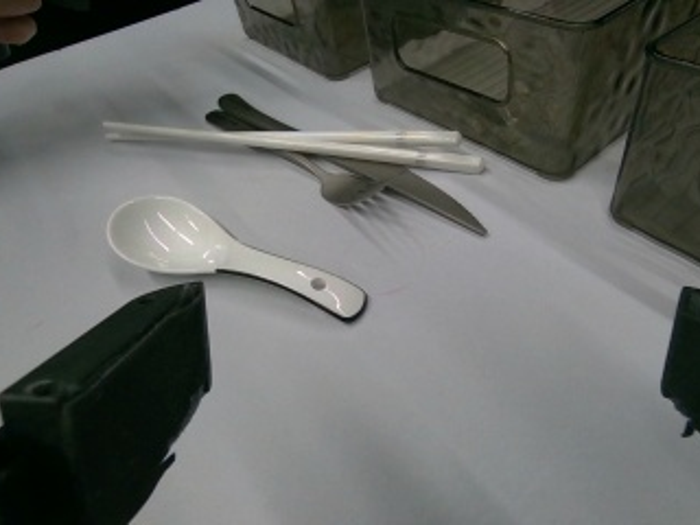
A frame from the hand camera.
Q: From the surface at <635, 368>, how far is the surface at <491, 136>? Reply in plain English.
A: approx 141 mm
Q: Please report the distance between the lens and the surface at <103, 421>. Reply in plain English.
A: Around 59 mm.
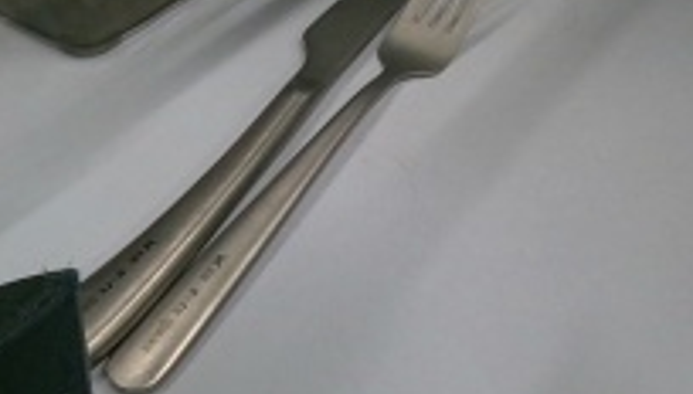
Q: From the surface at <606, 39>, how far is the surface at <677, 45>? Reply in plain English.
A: approx 27 mm
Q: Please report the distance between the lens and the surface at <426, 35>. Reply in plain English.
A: Around 254 mm.
